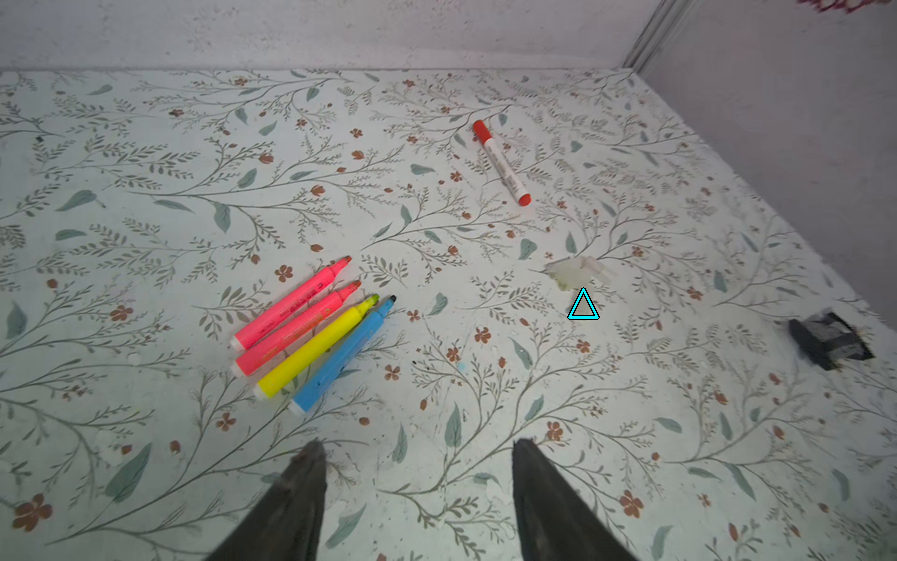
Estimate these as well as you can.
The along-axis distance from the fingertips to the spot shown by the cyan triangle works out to nine inches.
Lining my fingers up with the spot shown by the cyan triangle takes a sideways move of seven inches right.
